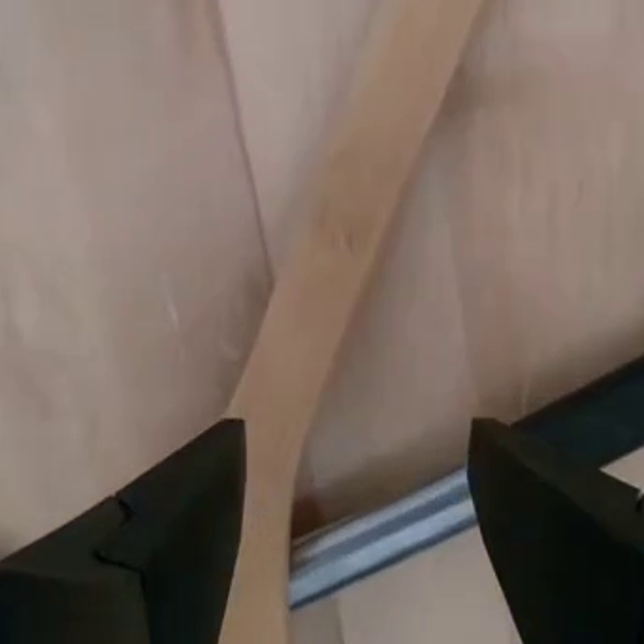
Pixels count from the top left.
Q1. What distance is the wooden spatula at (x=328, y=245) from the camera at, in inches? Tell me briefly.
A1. About 5.8 inches from the camera.

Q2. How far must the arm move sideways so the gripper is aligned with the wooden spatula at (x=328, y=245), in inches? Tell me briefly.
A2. 0.2 inches to the left, approximately.

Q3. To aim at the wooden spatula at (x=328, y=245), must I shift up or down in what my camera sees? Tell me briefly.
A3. Up, in the camera frame.

